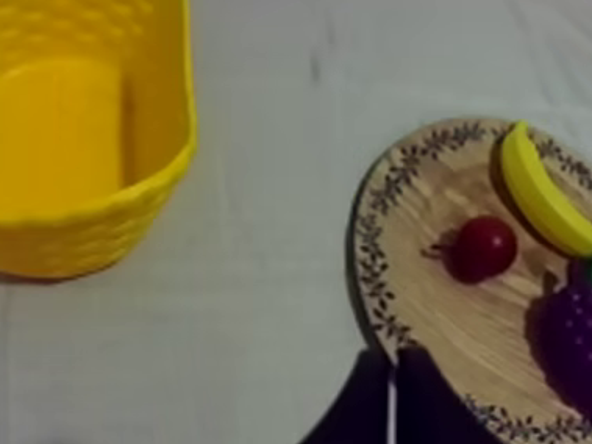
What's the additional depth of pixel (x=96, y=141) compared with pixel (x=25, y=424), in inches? approximately 4.2 inches
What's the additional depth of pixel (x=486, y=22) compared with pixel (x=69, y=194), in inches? approximately 8.8 inches
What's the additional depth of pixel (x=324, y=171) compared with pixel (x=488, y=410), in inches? approximately 3.2 inches
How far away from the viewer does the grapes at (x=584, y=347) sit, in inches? approximately 16.7 inches
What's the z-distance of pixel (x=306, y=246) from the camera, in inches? approximately 18.3 inches
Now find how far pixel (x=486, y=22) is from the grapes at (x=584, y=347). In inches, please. approximately 16.0 inches
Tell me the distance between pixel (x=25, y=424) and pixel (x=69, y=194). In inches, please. approximately 6.7 inches
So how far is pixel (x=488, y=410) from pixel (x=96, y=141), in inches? approximately 14.4 inches
